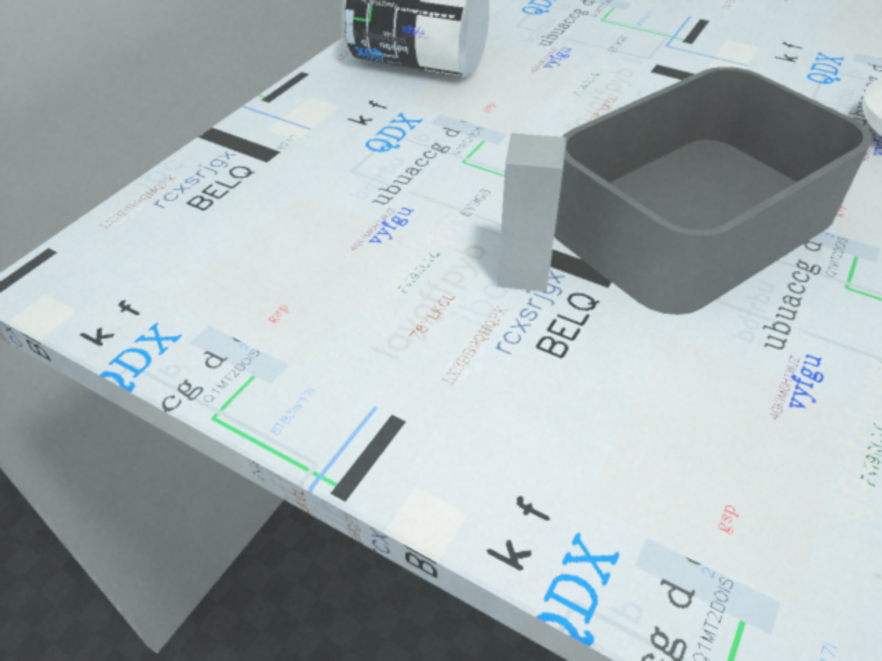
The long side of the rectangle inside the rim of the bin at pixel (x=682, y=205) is 17 cm.
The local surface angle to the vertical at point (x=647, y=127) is 0 deg.
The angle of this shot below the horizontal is 47 deg.
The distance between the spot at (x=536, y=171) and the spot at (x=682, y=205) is 16 cm.
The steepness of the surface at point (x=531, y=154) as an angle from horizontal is 0 deg.
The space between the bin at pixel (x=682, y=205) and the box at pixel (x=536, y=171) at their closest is 2 cm.
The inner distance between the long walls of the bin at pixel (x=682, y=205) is 12 cm.
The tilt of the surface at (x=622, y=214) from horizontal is 90 deg.
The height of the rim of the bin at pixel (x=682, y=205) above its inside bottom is 6 cm.
